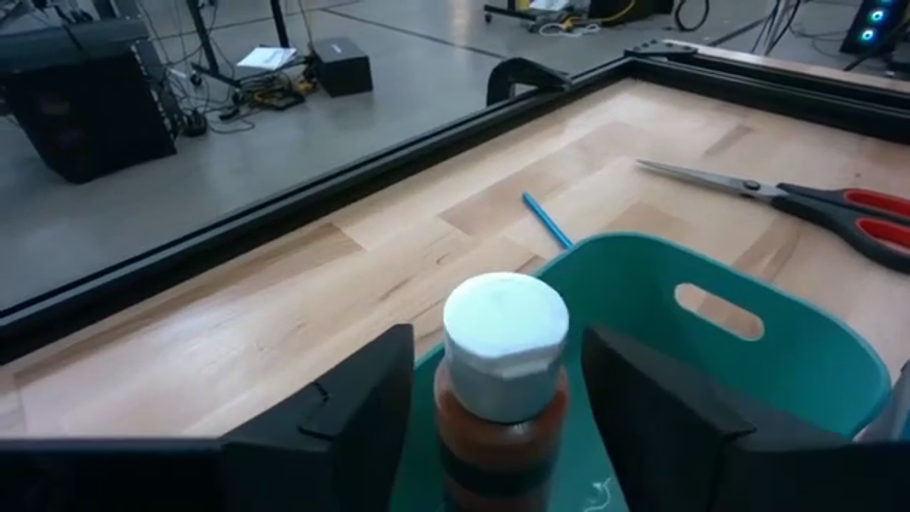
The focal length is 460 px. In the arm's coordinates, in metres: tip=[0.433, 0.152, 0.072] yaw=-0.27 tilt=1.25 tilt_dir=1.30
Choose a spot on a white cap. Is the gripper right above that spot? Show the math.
White cap: pixel (501, 361)
Where the gripper would land: (501, 340)
Error right in the image ≈ -0.002 m
Error up in the image ≈ -0.016 m
Image right, in the arm's axes = (cos(yaw), sin(yaw)) = (cos(-0.27), sin(-0.27)) = (0.964, -0.267)
Image up, in the arm's axes = (-sin(yaw), cos(yaw)) = (0.267, 0.964)
Move = error right * image right + error up * image up = -0.002 * (0.964, -0.267) + (-0.016) * (0.267, 0.964) = (-0.006, -0.015) m
Goal = tip + move = (0.433, 0.152) + (-0.006, -0.015) = (0.427, 0.137) m
Length of the move = sqrt((-0.006)^2 + (-0.015)^2) = 0.016 m
Lined up (within 0.02 m)? 0.016 < 0.02, so yes
